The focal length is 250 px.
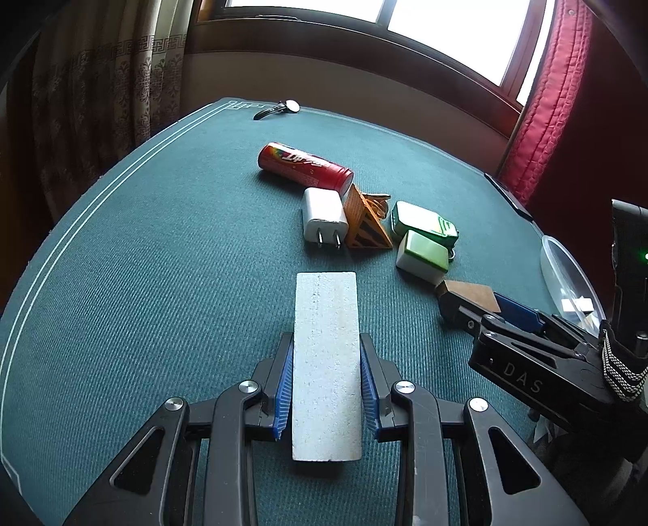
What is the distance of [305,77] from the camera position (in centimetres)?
52.3

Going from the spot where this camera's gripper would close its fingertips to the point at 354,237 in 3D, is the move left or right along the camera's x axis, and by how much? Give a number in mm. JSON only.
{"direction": "right", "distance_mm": 23}

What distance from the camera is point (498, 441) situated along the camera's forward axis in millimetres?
49

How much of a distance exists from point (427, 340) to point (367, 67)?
691 mm

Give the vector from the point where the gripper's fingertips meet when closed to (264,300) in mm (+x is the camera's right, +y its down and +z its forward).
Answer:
(-35, -19, 13)

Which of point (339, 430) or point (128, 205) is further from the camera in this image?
point (128, 205)

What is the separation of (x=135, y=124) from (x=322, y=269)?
2.414 feet

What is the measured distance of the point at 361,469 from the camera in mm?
94

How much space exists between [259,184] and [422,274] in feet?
0.540

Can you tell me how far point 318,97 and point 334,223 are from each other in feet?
1.977

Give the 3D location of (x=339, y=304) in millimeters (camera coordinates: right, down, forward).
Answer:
(7, 14, 114)

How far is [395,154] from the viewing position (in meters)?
0.364

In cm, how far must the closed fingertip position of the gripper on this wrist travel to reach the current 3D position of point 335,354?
2.8

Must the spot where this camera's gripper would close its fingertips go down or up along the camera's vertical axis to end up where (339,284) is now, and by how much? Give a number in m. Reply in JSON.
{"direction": "up", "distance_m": 0.030}

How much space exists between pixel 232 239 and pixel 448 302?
157 mm

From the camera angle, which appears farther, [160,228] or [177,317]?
[160,228]

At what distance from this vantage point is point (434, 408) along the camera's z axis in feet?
0.218

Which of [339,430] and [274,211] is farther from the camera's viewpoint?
[274,211]

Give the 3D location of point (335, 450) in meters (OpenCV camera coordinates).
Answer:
(0.005, 0.072, 0.084)

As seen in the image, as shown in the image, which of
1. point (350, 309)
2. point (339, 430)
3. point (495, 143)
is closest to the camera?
point (339, 430)

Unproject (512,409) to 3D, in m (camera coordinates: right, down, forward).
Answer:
(0.144, 0.104, 0.129)

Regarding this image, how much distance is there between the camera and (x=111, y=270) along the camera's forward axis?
12.5cm

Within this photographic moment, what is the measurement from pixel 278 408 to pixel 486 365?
9.3cm

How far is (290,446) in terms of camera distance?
96 mm

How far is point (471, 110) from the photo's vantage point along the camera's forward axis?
0.533 metres

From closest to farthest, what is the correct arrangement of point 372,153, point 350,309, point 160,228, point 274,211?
point 350,309 < point 160,228 < point 274,211 < point 372,153

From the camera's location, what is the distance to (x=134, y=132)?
18.73 inches
